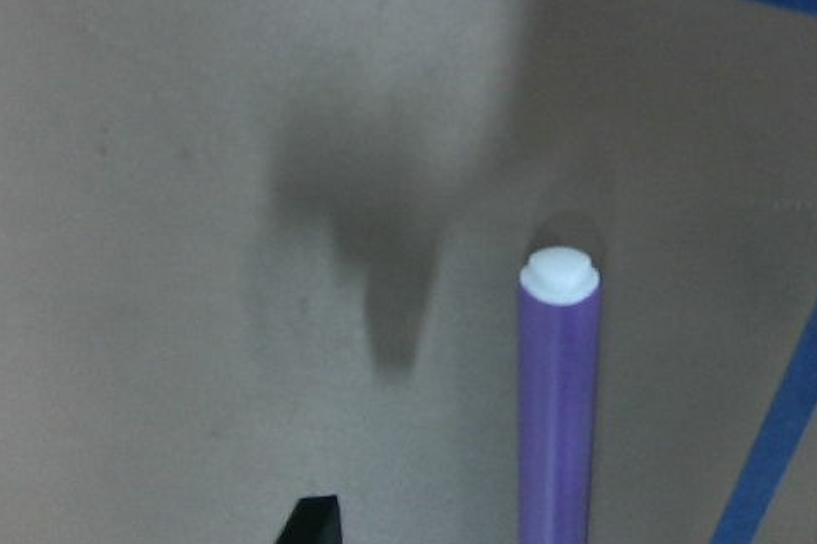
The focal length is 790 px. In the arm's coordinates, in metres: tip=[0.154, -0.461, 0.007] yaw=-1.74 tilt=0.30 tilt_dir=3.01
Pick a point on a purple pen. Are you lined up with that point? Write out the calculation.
Purple pen: at (558, 446)
Where the gripper would land: (571, 469)
Error right in the picture ≈ -0.003 m
Error up in the picture ≈ 0.007 m
Picture right, in the arm's axes = (cos(yaw), sin(yaw)) = (cos(-1.74), sin(-1.74)) = (-0.168, -0.986)
Picture up, in the arm's axes = (-sin(yaw), cos(yaw)) = (0.986, -0.168)
Move = error right · picture right + error up · picture up = -0.003 · (-0.168, -0.986) + 0.007 · (0.986, -0.168) = (0.007, 0.002) m
New position = tip + move = (0.154, -0.461) + (0.007, 0.002) = (0.161, -0.459) m
Length of the move = √(0.007² + 0.002²) = 0.007 m
Lined up (within 0.02 m)? 0.007 < 0.02, so yes
